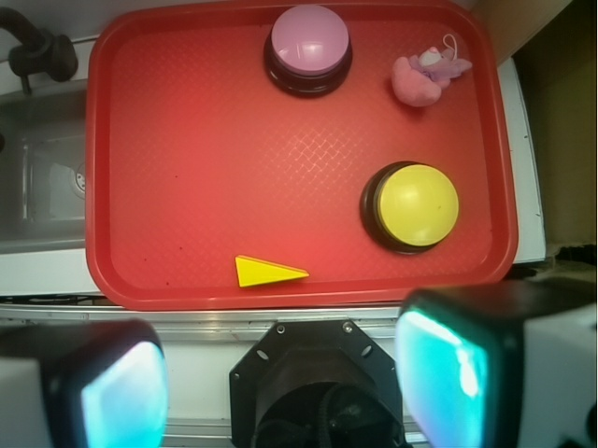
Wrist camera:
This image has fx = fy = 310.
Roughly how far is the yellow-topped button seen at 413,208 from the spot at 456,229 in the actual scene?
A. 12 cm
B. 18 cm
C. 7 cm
C.
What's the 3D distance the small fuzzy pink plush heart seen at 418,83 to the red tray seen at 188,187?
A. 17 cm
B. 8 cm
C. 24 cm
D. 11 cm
C.
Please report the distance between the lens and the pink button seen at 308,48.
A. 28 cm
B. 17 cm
A.
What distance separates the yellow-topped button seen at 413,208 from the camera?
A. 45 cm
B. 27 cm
B.
